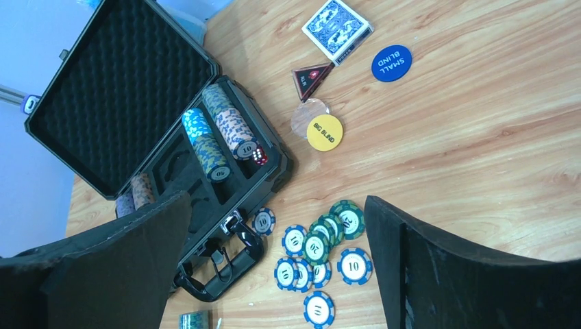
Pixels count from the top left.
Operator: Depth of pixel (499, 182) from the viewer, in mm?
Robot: 269 millimeters
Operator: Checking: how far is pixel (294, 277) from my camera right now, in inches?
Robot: 13.8 inches
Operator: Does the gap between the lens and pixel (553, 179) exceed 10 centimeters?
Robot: Yep
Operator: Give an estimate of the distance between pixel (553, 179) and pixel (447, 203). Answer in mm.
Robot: 84 millimeters
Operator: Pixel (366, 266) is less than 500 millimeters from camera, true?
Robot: Yep
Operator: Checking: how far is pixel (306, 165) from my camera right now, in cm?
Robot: 39.5 centimeters
